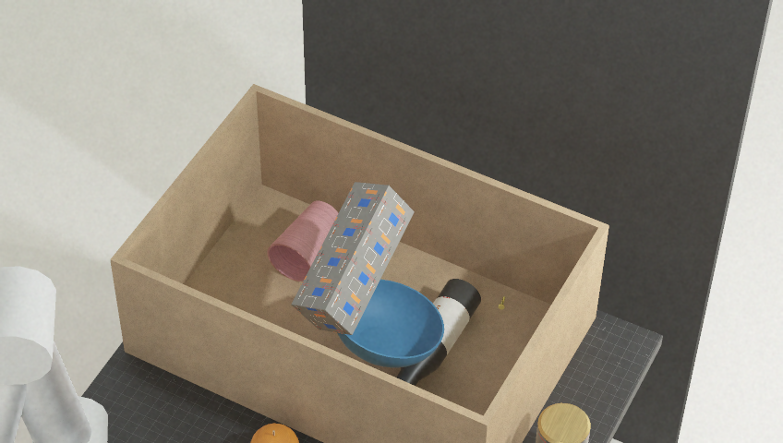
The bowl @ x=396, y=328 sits 2.91m from the camera.
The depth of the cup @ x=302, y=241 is 3.00m.
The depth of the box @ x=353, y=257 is 2.77m.
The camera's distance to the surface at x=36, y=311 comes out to 2.47m.
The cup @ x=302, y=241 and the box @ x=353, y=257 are 0.24m apart.
